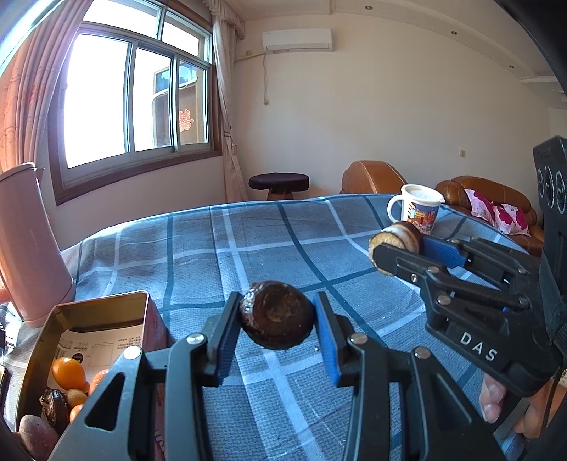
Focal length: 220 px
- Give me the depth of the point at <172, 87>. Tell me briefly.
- Roughly 51 inches.
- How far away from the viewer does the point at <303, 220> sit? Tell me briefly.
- Depth: 16 inches.
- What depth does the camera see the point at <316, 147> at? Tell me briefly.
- 88 inches.
